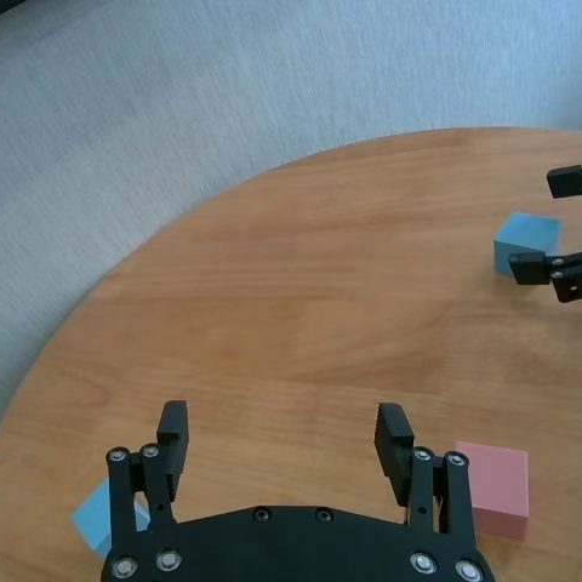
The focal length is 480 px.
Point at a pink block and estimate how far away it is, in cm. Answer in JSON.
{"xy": [496, 469], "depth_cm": 21.3}
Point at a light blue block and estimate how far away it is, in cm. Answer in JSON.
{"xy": [526, 233], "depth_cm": 30.3}
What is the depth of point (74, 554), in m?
0.29
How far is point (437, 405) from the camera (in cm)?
27.6
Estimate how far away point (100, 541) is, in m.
0.26
